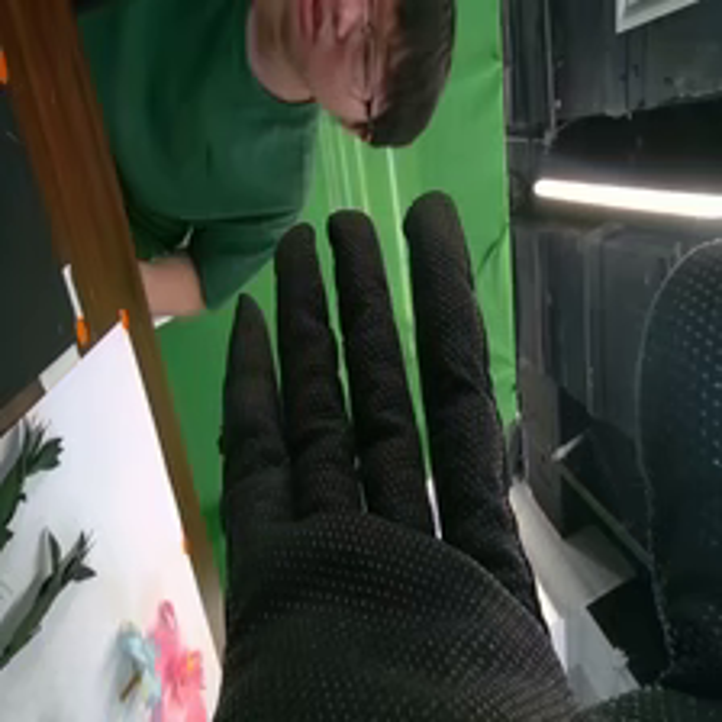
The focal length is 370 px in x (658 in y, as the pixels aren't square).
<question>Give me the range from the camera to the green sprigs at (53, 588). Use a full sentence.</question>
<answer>The distance between the lens and the green sprigs at (53, 588) is 0.22m.</answer>
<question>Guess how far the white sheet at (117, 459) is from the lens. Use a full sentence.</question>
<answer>The camera is separated from the white sheet at (117, 459) by 0.31m.</answer>
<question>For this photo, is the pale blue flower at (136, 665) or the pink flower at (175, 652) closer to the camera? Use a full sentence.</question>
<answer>When the pale blue flower at (136, 665) and the pink flower at (175, 652) are compared by distance to the camera, the closer is the pale blue flower.</answer>
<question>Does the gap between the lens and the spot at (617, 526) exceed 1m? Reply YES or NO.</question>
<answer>YES</answer>
